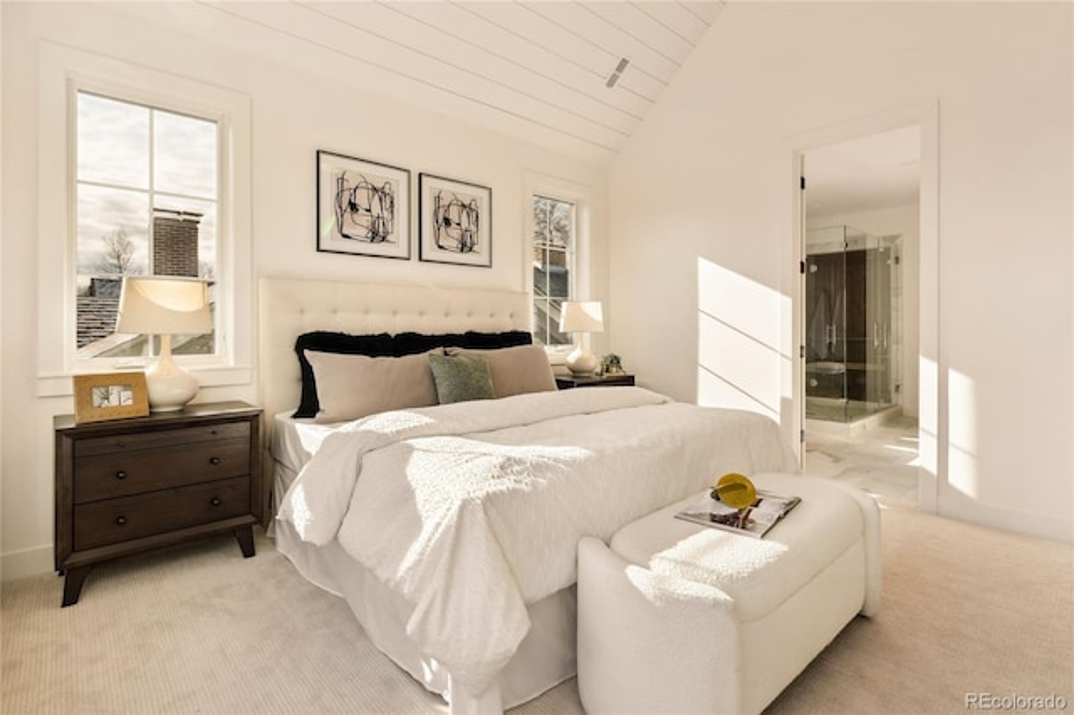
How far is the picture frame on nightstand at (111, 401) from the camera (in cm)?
228.3
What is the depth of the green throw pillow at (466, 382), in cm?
283.2
